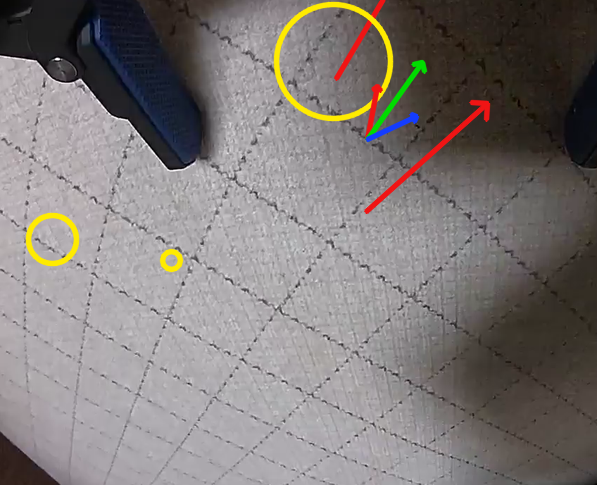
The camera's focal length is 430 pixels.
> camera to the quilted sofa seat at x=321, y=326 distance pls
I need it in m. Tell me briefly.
The quilted sofa seat at x=321, y=326 sits about 0.164 meters away.
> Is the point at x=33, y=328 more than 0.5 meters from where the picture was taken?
no
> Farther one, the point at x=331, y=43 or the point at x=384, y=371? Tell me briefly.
The point at x=384, y=371 is further away.
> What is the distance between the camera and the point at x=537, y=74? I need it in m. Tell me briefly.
I'd say 0.099 meters.
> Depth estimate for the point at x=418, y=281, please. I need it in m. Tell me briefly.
Roughly 0.145 meters from the viewpoint.
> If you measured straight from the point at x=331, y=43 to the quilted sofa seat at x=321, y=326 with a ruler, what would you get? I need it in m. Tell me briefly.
~0.103 meters
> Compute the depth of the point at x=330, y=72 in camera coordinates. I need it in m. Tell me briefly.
Close to 0.110 meters.
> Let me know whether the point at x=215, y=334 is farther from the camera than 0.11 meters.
yes
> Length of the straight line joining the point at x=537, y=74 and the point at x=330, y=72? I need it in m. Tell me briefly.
Estimated: 0.057 meters.
